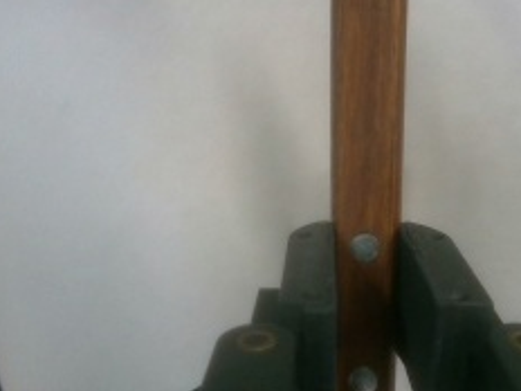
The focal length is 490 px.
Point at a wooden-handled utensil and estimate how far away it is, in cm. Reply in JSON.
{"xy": [367, 129], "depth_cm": 8.5}
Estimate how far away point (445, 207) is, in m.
0.16
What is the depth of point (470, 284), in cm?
7.4
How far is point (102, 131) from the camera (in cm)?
16.2
